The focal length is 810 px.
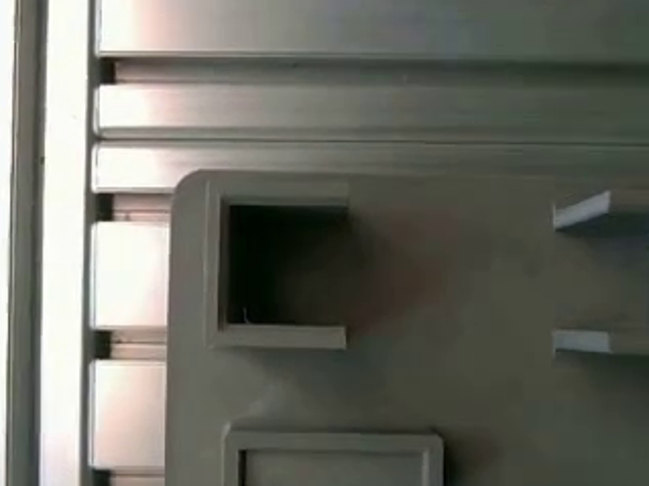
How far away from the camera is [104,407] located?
228mm

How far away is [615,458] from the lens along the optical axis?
226 millimetres

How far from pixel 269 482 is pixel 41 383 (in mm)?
74

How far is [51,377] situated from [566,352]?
14.7 cm

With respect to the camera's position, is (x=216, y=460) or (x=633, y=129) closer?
(x=216, y=460)

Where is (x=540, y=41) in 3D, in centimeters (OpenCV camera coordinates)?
(6.3, -5.9, 24.1)

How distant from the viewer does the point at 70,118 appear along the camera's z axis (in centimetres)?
23.5

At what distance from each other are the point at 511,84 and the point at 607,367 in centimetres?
8.6

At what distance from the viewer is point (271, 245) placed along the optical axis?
0.745 ft

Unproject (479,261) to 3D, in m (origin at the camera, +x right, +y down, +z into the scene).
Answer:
(0.043, 0.005, 0.229)

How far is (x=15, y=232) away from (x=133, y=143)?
43 millimetres

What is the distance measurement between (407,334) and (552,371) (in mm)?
42

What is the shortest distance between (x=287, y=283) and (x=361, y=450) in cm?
5.0

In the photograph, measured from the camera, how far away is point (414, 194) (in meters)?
0.230

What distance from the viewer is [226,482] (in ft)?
0.689

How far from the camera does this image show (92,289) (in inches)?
9.15

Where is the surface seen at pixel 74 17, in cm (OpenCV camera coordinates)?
(-7.4, -6.6, 23.7)

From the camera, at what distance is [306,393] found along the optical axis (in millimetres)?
224

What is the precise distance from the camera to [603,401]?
227 millimetres
